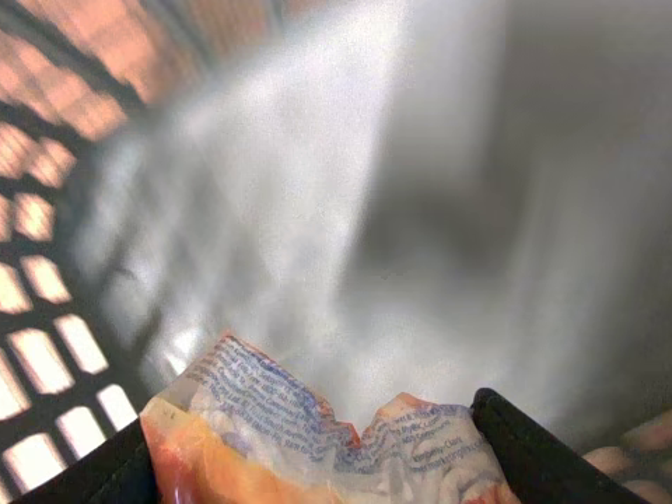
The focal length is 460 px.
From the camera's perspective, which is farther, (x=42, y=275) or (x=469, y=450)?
(x=42, y=275)

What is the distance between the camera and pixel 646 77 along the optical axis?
0.22m

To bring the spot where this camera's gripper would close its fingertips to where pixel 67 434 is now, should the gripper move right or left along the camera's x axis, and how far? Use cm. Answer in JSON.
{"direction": "left", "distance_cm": 9.8}

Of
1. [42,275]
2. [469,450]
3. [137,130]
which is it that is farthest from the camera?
[137,130]

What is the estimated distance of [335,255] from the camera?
0.727ft

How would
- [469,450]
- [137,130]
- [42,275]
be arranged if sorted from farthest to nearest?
[137,130] → [42,275] → [469,450]

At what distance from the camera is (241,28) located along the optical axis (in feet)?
0.62

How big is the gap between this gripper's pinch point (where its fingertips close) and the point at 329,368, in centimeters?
12.7

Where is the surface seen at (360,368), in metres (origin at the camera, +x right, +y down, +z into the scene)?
(0.012, 0.056, 0.220)

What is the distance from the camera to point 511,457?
0.07 m

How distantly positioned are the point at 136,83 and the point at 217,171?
0.174ft

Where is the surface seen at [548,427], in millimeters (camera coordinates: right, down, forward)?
(101, 84, 216)

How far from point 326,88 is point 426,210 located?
7.6 centimetres

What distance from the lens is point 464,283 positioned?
21.9 cm

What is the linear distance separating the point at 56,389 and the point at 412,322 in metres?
0.15

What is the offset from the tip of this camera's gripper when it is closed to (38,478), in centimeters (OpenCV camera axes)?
(-9.8, 4.2, 5.5)

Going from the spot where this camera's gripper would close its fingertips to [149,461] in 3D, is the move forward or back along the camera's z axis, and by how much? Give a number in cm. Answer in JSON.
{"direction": "back", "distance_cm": 2.4}

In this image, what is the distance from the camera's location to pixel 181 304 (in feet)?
0.73

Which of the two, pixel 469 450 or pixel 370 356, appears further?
pixel 370 356

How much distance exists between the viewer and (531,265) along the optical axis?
0.716 ft

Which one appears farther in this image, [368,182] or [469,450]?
[368,182]

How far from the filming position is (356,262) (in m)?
0.22

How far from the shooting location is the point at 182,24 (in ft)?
0.56

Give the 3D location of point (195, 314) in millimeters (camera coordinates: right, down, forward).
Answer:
(-69, 31, 222)

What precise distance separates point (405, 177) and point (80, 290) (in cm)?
16.2

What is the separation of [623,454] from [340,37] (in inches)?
8.89

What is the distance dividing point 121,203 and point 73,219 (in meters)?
0.02
